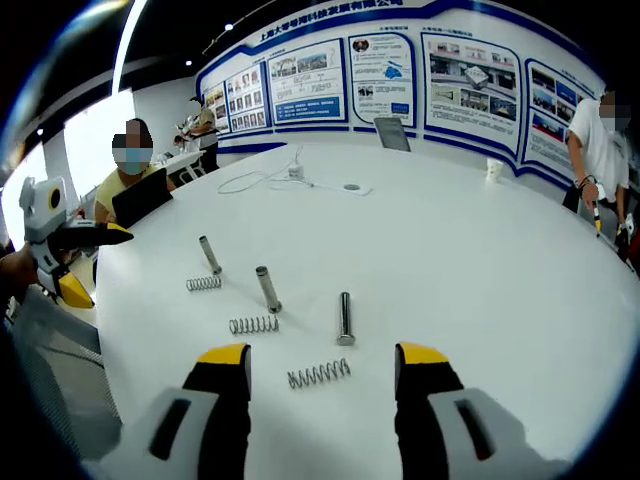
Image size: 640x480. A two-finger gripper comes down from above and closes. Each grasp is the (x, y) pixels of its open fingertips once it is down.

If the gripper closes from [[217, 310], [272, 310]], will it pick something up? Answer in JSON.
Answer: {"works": false, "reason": "misses"}

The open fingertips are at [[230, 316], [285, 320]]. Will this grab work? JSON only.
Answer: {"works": false, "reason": "misses"}

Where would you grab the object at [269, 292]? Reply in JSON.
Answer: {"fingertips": [[245, 289], [295, 292]]}

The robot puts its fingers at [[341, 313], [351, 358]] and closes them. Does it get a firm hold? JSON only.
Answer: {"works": false, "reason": "finger_hits_object"}

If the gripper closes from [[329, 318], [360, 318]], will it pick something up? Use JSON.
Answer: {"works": true}

